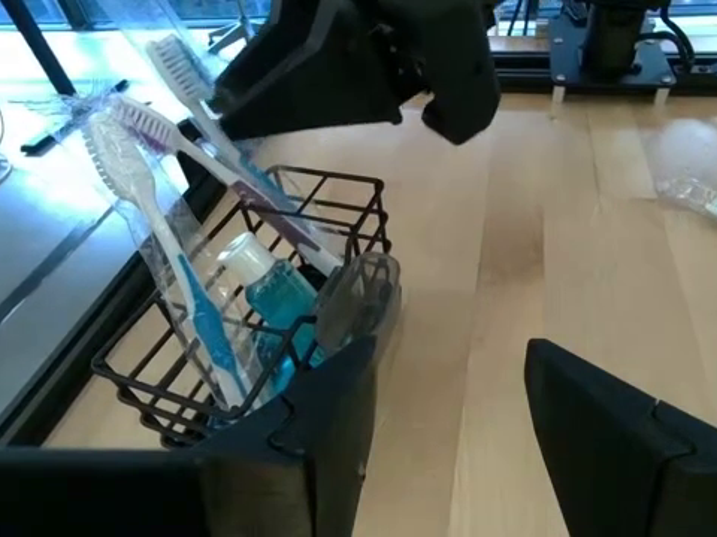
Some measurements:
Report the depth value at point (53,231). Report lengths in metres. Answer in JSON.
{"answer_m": 1.964}

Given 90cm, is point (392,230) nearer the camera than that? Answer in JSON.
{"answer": true}

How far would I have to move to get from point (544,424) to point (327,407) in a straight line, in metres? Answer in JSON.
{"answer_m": 0.046}

